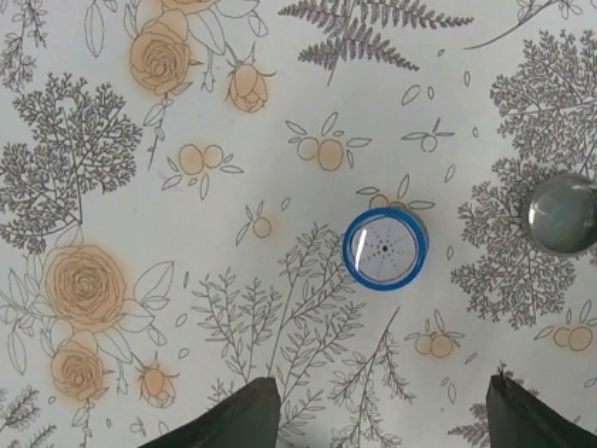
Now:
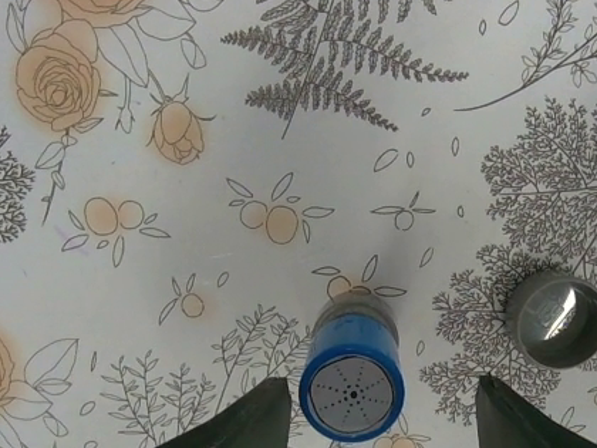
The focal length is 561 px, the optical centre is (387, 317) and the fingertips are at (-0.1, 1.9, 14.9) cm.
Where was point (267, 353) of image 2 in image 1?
[323, 264]
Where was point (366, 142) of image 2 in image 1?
[394, 82]
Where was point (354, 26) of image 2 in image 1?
out of view
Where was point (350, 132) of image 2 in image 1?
[381, 75]
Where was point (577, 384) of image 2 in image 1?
[592, 279]
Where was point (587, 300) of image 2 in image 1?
[590, 197]
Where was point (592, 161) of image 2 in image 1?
[584, 80]
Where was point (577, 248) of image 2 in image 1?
[579, 156]
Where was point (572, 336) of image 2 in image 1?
[582, 233]
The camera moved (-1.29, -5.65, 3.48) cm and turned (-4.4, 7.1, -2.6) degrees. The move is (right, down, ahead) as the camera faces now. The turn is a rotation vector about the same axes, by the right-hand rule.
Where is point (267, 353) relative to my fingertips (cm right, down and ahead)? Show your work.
Match in image 1: (323, 264)
Lens distortion: small
Without the rotation = (323, 264) rotated by (4.4, -7.1, 2.6) degrees = (254, 214)
Parallax in y = 214 - 353 = -139 px
Pixels from centre = 214 - 317 = -103 px
Depth = (focal length * move down - pixels from centre * move ahead) / parallax = (561 * (-5.65) - (-103) * 3.48) / (-139) = (-3169.65 - (-358.44)) / (-139) = -2811.21 / (-139) = 20.2 cm
Right of the camera = (x - centre x) * depth / focal length = (267 - 387) * 20.2 / 561 = -4.3 cm
Down from the camera = (y - centre y) * depth / focal length = (353 - 317) * 20.2 / 561 = 1.3 cm
Offset = (right, down, depth) - fingertips = (-4.3, 1.3, 20.2) - (-0.1, 1.9, 14.9) = (-4.2, -0.6, 5.3) cm
Between the fingers? no
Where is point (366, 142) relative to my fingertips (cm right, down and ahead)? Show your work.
Match in image 1: (394, 82)
Lens distortion: small
Without the rotation = (394, 82) rotated by (4.4, -7.1, 2.6) degrees = (335, 27)
Parallax in y = 27 - 142 = -115 px
Pixels from centre = 27 - 317 = -290 px
Depth = (focal length * move down - pixels from centre * move ahead) / parallax = (561 * (-5.65) - (-290) * 3.48) / (-115) = (-3169.65 - (-1009.2)) / (-115) = -2160.45 / (-115) = 18.8 cm
Right of the camera = (x - centre x) * depth / focal length = (366 - 387) * 18.8 / 561 = -0.7 cm
Down from the camera = (y - centre y) * depth / focal length = (142 - 317) * 18.8 / 561 = -5.9 cm
Offset = (right, down, depth) - fingertips = (-0.7, -5.9, 18.8) - (-0.1, 1.9, 14.9) = (-0.6, -7.8, 3.9) cm
Between the fingers? no
